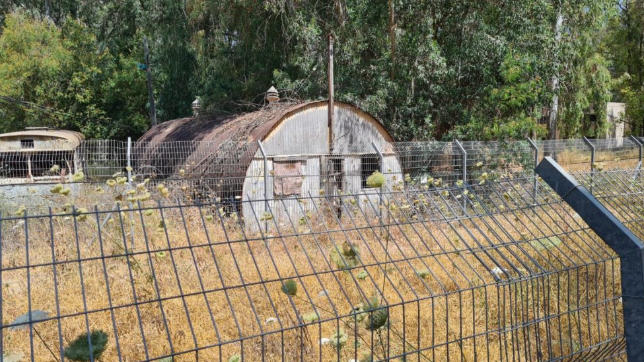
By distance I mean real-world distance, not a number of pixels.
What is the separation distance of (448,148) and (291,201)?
3.95 meters

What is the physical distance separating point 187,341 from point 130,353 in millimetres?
463

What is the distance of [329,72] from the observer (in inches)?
371

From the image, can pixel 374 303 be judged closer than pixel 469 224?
Yes

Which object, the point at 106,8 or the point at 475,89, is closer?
the point at 475,89

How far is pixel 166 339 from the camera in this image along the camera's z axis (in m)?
4.01

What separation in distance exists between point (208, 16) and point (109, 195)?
10555 mm

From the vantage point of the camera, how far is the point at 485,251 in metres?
2.58

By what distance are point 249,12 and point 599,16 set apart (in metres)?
11.5

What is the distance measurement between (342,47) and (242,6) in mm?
3528

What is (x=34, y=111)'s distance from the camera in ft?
86.2

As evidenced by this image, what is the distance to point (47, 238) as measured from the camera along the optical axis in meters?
6.38

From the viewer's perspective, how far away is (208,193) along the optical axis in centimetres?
832

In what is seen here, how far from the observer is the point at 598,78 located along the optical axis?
65.8 ft

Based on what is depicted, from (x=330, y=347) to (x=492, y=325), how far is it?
5.30 ft

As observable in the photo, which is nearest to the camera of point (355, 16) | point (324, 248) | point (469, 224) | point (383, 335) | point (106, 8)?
point (383, 335)

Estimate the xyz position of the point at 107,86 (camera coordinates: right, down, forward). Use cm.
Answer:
(-1282, -562, 2728)

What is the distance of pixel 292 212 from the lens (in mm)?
8995

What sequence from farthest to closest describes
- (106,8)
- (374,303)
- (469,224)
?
(106,8) → (469,224) → (374,303)

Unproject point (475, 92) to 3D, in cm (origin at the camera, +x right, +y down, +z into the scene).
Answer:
(497, -286, 1479)

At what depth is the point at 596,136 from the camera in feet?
80.8

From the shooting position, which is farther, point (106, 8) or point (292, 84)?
point (106, 8)

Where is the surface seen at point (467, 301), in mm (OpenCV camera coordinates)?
(1515, 1251, 4747)
